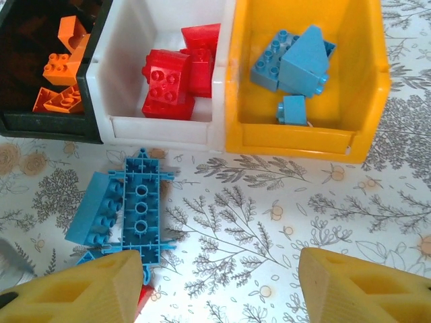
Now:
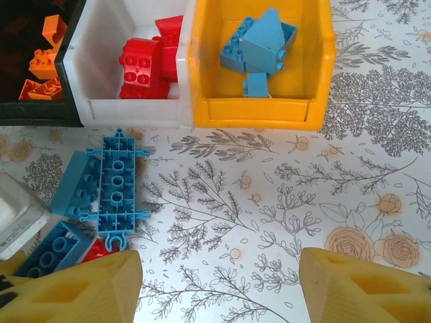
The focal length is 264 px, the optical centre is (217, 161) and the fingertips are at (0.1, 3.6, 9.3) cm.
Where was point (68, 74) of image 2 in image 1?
[90, 89]
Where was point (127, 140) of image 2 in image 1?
[151, 161]
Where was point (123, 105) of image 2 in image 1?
[148, 124]
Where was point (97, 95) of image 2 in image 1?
[118, 109]
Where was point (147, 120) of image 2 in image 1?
[174, 141]
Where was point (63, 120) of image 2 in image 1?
[82, 136]
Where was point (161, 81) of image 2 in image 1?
[187, 97]
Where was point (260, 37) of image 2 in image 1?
[302, 58]
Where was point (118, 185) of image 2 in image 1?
[142, 212]
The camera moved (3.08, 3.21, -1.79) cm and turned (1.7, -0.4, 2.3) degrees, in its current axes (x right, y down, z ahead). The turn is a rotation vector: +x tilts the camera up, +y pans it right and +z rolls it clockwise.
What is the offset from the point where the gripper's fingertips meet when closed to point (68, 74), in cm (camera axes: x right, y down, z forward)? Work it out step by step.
Same point in image 1: (90, 89)
Lens distortion: small
Without the rotation = (90, 89) rotated by (-1.7, 0.4, -2.3) degrees = (91, 103)
Shift in y = 103 - 74 = 29 px
Pixels from centre = 103 - 161 = -58 px
Depth = (focal length * move down - pixels from centre * move ahead) / shift = (264 * 3.21 - (-58) * (-1.79)) / 29 = (847.44 - 103.82) / 29 = 743.62 / 29 = 25.6 cm
Right of the camera ≈ -14.7 cm
Down from the camera ≈ -8.6 cm
Offset = (right, down, depth) - fingertips = (-14.7, -8.6, 25.6) - (0.1, 3.6, 9.3) = (-14.8, -12.2, 16.3) cm
Between the fingers? no
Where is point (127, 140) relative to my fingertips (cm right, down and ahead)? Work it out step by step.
Same point in image 1: (151, 161)
Lens distortion: small
Without the rotation = (151, 161) rotated by (-1.7, 0.4, -2.3) degrees = (153, 171)
Shift in y = 171 - 140 = 31 px
Pixels from centre = 171 - 161 = 10 px
Depth = (focal length * move down - pixels from centre * move ahead) / shift = (264 * 3.21 - 10 * (-1.79)) / 31 = (847.44 - (-17.9)) / 31 = 865.34 / 31 = 27.9 cm
Right of the camera = (x - centre x) * depth / focal length = (127 - 217) * 27.9 / 264 = -9.5 cm
Down from the camera = (y - centre y) * depth / focal length = (140 - 161) * 27.9 / 264 = -2.2 cm
Offset = (right, down, depth) - fingertips = (-9.5, -2.2, 27.9) - (0.1, 3.6, 9.3) = (-9.6, -5.8, 18.6) cm
Between the fingers? no
